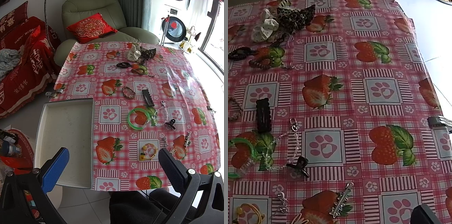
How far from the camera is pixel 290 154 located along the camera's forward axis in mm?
375

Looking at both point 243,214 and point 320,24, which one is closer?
point 243,214

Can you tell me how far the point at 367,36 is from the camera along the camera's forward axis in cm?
55.6

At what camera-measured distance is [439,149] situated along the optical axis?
39.3 cm

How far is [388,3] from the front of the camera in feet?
2.165

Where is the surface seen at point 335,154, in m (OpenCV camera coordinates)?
(-0.007, 0.073, 0.378)

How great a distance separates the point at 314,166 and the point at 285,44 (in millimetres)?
325

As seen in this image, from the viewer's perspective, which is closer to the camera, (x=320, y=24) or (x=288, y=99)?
(x=288, y=99)

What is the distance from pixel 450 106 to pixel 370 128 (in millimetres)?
935

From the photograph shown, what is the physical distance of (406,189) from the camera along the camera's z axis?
13.76 inches

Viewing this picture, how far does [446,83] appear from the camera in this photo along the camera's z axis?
1.235 m

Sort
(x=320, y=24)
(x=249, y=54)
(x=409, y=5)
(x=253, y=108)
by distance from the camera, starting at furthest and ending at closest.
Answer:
1. (x=409, y=5)
2. (x=320, y=24)
3. (x=249, y=54)
4. (x=253, y=108)

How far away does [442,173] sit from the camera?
367 millimetres

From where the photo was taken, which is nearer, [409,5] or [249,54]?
[249,54]

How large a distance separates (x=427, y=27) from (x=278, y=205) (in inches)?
65.52

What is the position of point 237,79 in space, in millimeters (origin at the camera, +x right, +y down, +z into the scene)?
(-231, -81, 467)

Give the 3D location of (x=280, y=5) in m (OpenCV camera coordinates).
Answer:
(-0.161, -0.316, 0.574)

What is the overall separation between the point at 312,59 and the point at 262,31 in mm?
158

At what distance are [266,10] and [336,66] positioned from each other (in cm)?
25.6

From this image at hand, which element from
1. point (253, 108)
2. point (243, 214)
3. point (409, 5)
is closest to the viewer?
point (243, 214)

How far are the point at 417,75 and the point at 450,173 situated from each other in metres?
0.232

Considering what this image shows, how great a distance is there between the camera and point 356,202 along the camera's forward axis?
33.5 cm

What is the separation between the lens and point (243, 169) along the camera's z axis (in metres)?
0.348
